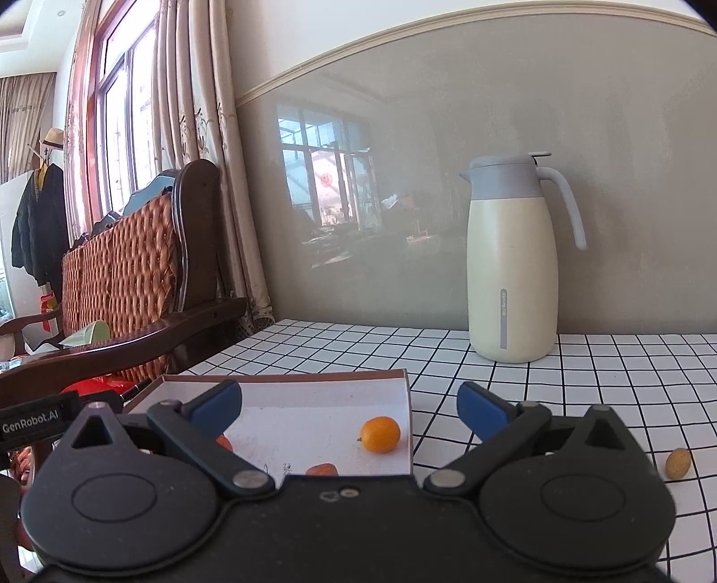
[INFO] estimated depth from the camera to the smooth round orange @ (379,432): 0.291 m.
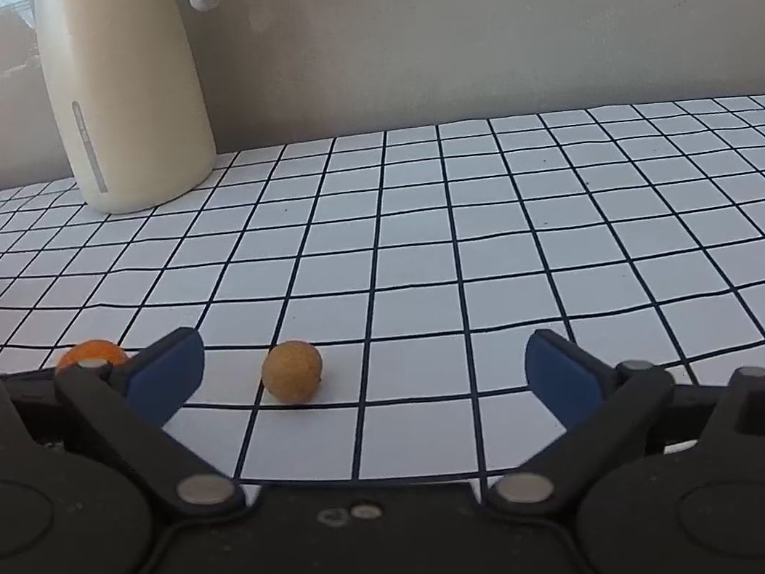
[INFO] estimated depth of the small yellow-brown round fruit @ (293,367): 0.212 m.
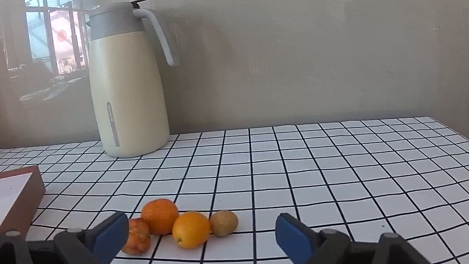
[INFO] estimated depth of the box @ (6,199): 0.377 m.
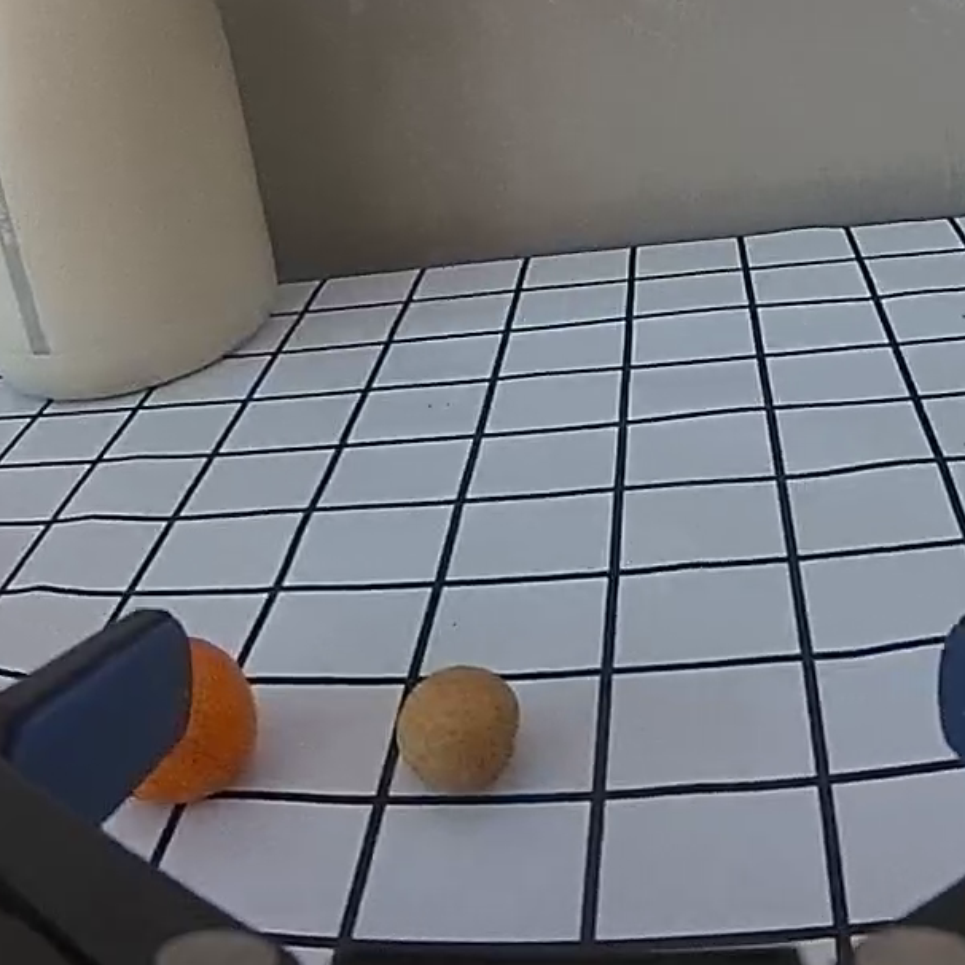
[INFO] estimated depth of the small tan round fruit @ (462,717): 0.233 m.
